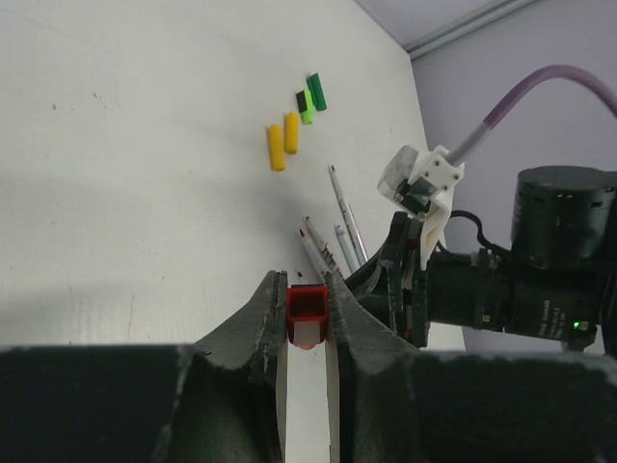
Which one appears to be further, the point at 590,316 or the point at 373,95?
the point at 373,95

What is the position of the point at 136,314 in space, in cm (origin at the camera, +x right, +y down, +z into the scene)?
(-10.4, 4.8, 22.6)

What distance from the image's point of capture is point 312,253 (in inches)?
14.35

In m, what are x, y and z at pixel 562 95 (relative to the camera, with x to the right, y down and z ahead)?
(0.433, -0.240, 0.638)

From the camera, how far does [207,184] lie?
288 mm

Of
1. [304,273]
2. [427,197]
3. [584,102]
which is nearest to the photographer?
[427,197]

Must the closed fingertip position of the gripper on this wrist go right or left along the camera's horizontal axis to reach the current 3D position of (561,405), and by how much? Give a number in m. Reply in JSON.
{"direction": "right", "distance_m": 0.021}

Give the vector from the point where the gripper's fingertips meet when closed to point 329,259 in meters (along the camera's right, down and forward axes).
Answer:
(0.021, 0.007, 0.236)

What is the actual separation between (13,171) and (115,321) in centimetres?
9.4

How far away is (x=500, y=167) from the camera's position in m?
0.695

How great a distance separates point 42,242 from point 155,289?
0.068 meters

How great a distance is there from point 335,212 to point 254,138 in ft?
0.424

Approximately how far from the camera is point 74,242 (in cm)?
20.6

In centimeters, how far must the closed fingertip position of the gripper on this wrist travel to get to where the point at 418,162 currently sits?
12.9

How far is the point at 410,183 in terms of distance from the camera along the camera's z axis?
0.775ft

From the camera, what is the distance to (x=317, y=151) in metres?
0.416

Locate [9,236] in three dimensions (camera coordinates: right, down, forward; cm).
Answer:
(-14.7, 0.1, 18.3)

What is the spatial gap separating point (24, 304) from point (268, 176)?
0.689 feet

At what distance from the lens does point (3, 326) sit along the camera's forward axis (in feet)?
0.575

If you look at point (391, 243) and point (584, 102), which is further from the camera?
point (584, 102)

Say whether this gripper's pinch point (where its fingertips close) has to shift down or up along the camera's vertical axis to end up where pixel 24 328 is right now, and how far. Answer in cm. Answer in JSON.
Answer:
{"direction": "down", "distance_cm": 2.7}

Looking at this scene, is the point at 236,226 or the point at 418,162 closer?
the point at 418,162

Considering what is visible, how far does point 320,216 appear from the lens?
1.302 feet

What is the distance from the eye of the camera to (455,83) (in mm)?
745

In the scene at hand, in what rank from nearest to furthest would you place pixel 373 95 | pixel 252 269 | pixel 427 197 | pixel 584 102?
pixel 427 197
pixel 252 269
pixel 373 95
pixel 584 102

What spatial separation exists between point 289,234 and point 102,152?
171mm

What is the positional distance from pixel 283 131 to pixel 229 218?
0.123 metres
